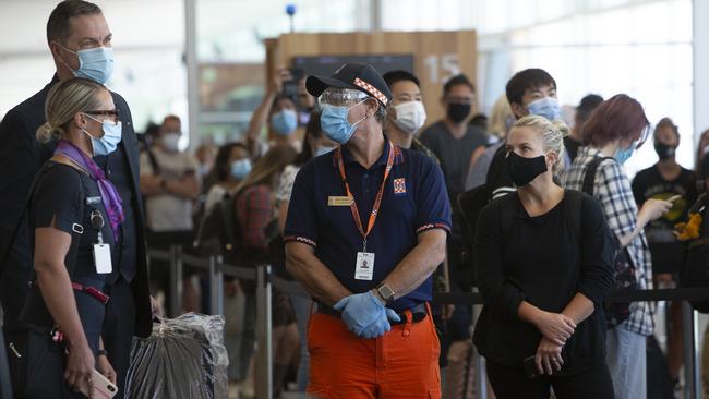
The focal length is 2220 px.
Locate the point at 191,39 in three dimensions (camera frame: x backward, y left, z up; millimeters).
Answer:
(-28052, 2062, 2021)

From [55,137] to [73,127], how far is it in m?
0.15

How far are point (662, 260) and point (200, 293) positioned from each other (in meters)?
6.71

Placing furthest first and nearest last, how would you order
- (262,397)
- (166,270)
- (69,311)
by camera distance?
(166,270) > (262,397) > (69,311)

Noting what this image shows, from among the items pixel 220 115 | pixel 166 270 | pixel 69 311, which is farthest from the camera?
pixel 220 115

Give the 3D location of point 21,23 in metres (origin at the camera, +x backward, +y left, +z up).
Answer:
(-33.59, 5.05, 2.67)

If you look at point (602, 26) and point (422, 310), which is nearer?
point (422, 310)

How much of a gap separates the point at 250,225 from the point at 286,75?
271 centimetres

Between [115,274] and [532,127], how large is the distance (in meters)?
1.75

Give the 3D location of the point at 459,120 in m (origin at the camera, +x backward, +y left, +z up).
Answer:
(-13.89, -0.66, 0.50)

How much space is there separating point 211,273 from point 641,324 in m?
4.37

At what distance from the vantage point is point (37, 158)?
757 centimetres

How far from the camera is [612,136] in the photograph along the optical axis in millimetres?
9493

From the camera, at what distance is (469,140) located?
13850mm

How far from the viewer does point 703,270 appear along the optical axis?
31.8 feet

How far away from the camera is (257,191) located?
13.6 metres

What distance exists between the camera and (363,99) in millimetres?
7418

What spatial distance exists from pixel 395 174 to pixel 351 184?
0.15 meters

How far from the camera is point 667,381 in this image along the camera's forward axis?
1163 cm

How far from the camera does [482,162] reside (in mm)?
10959

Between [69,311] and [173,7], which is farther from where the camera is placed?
[173,7]

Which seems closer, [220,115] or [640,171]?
[640,171]

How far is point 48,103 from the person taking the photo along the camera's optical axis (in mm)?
7128
